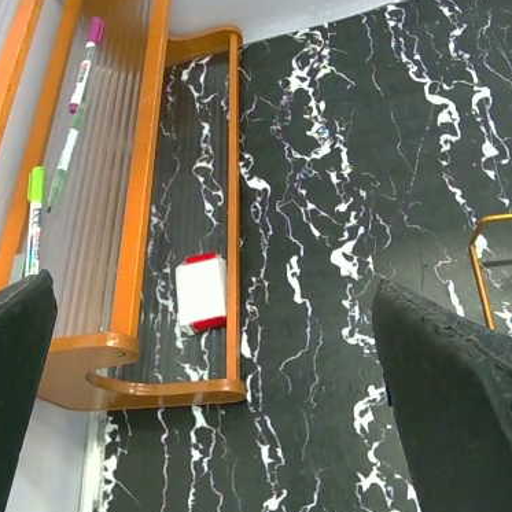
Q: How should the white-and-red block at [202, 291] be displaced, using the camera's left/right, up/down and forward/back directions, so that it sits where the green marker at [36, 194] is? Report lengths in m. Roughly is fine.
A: left by 0.15, then up by 0.10, then back by 0.05
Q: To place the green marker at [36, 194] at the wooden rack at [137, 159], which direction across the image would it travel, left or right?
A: right
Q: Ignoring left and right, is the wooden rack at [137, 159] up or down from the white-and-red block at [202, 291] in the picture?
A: up
